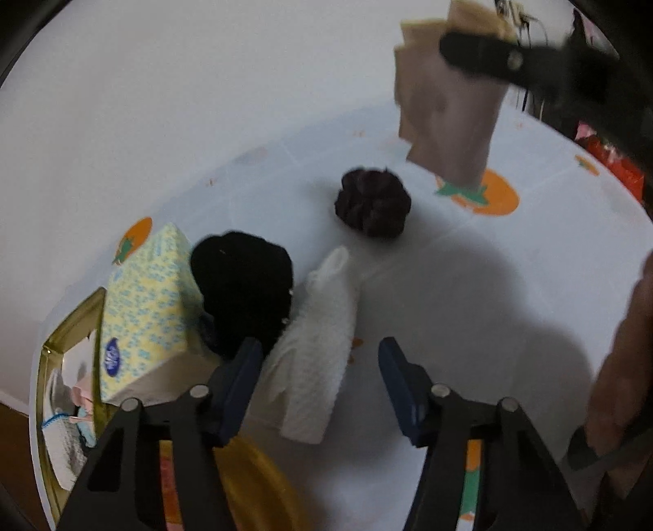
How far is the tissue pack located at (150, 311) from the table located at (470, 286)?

19.3 centimeters

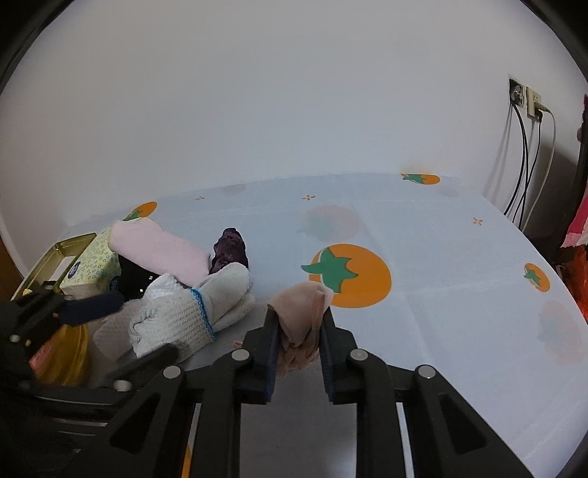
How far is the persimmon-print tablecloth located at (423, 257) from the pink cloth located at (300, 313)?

16.4 centimeters

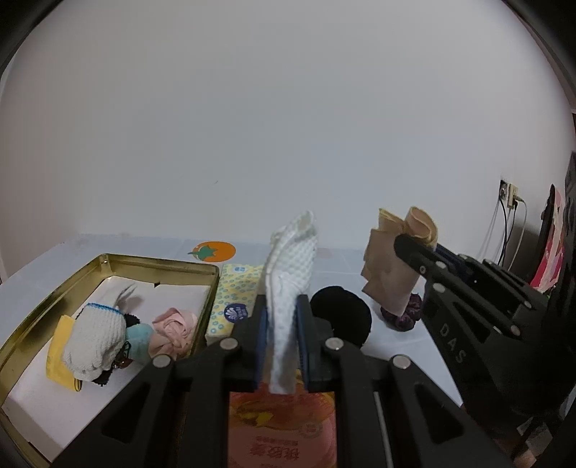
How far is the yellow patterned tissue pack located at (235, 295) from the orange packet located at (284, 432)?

13.1 centimeters

